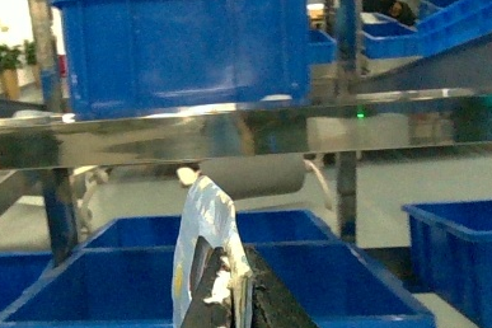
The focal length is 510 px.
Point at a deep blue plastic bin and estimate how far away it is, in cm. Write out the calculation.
Location: (153, 45)
Edge pixels: (67, 55), (305, 33)
Size in the image = √((305 - 67)² + (55 - 33)²) = 239 px
Actual size ≈ 32.3 cm
Depth = focal length × actual size / size in the image = 510 × 32.3 / 239 = 68.9 cm
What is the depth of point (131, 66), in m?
0.706
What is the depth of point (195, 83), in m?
0.702
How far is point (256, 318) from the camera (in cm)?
8.2
